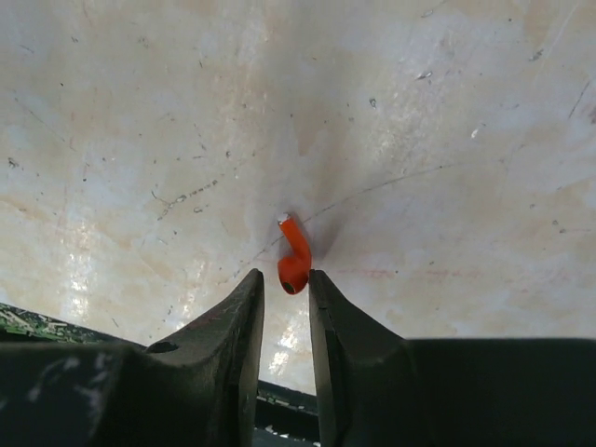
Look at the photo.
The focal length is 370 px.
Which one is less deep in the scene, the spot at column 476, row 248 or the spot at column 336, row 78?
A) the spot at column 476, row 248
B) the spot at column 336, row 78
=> B) the spot at column 336, row 78
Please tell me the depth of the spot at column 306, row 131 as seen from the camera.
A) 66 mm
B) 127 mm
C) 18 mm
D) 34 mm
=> B) 127 mm
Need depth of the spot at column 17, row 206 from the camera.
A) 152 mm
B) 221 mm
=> A) 152 mm
